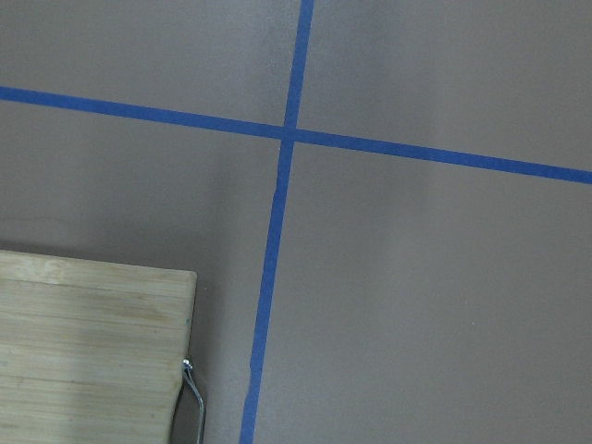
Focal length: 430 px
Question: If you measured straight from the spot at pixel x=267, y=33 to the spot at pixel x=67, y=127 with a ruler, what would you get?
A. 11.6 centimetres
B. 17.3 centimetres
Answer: B.

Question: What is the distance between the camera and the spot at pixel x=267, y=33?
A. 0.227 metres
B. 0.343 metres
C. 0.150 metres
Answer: B.

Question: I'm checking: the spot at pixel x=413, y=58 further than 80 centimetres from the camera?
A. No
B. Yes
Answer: A.

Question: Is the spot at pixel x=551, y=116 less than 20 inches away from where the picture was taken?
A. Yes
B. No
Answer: A.

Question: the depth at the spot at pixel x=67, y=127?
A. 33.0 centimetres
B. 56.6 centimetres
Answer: A.

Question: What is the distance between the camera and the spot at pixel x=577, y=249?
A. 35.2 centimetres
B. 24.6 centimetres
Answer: A.

